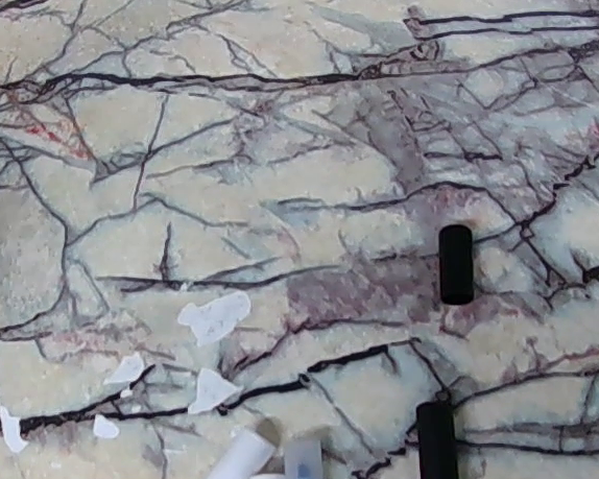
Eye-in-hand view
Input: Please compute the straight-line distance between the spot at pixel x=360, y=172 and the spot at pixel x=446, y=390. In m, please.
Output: 0.114 m
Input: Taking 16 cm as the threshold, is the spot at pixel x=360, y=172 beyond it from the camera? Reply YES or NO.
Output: YES
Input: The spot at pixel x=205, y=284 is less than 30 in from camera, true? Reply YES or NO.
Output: YES
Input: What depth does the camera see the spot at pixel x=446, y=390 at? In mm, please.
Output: 277 mm
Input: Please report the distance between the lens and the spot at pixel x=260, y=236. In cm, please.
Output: 33.9 cm
